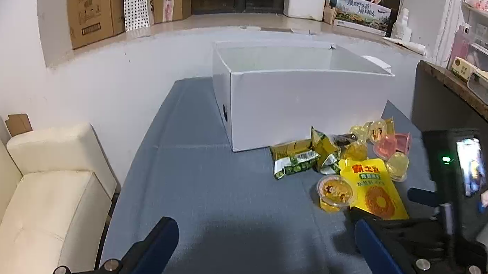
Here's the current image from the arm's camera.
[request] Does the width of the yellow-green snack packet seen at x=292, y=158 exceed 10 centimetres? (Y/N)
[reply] N.
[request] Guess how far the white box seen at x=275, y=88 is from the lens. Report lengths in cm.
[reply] Approx. 26 centimetres.
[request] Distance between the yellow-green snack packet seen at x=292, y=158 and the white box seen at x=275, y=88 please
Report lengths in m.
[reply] Approx. 0.09 metres.
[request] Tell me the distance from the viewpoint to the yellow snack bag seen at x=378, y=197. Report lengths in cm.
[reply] Approx. 24 centimetres.
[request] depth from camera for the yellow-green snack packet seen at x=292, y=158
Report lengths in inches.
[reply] Approx. 11 inches.
